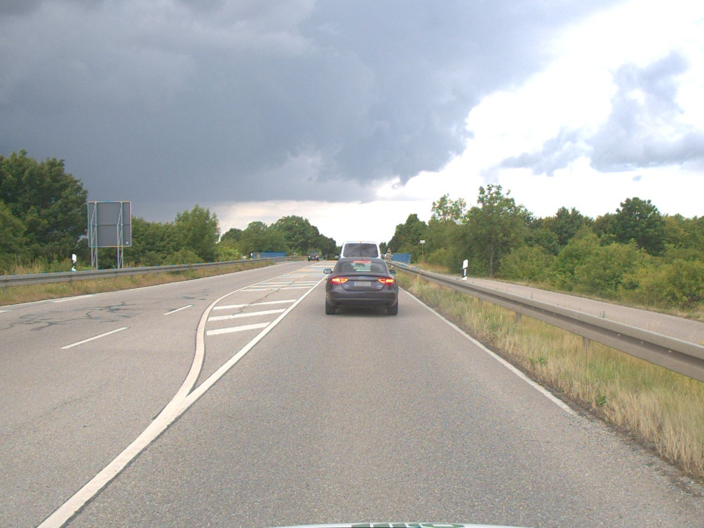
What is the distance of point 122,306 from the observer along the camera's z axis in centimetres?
1927

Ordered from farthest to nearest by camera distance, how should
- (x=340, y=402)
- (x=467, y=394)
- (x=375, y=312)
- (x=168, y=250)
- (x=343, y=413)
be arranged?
(x=168, y=250) → (x=375, y=312) → (x=467, y=394) → (x=340, y=402) → (x=343, y=413)

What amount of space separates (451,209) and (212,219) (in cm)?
2071

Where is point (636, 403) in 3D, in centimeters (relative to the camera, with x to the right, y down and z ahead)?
(260, 121, 643)

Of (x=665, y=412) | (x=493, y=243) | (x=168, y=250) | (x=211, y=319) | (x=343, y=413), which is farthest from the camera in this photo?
(x=168, y=250)

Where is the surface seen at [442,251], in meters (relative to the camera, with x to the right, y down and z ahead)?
(8.49, -1.13, 66.21)

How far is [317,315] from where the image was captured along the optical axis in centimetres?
1730

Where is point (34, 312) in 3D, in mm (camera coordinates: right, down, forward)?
(-7735, 1131, 17531)

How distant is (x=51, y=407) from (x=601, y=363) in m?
5.84

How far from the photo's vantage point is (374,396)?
25.0ft

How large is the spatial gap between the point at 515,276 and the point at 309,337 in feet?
105

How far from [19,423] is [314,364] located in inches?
166

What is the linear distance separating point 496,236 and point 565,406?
39.9 meters

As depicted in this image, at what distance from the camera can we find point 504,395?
25.4 feet

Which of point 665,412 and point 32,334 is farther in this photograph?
point 32,334

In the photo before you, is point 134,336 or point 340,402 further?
point 134,336

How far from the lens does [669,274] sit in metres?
21.9

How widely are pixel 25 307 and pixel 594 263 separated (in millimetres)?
20935

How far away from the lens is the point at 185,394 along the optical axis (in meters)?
7.69

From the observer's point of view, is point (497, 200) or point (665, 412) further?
point (497, 200)

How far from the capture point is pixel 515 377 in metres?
8.83

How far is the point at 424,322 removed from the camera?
1577cm

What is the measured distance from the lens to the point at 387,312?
18.0 m
